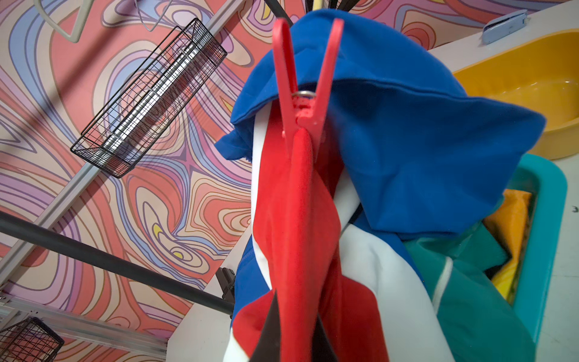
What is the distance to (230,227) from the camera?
29.20 inches

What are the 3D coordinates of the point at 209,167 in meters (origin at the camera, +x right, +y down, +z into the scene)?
(-0.275, -0.035, 0.688)

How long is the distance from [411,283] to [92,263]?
0.446m

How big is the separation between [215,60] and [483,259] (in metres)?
0.738

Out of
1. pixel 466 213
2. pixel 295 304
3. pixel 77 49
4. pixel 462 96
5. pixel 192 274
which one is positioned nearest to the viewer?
pixel 295 304

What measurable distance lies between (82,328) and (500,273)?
930 millimetres

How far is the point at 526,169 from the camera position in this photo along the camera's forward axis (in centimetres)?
17.3

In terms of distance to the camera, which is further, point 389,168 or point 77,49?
point 77,49

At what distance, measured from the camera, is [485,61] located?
0.317 meters

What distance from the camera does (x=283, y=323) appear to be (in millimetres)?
61

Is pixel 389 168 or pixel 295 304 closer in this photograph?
pixel 295 304

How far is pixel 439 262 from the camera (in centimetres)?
13.8

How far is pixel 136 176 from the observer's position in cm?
60.5

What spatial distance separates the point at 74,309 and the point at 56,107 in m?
0.529

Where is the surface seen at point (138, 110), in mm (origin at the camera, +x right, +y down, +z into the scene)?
(-425, -177, 564)

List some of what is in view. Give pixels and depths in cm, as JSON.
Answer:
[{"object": "teal jacket", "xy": [464, 282], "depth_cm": 13.0}]

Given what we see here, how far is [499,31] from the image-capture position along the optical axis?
1.294 feet

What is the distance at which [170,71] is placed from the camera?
58.6 cm
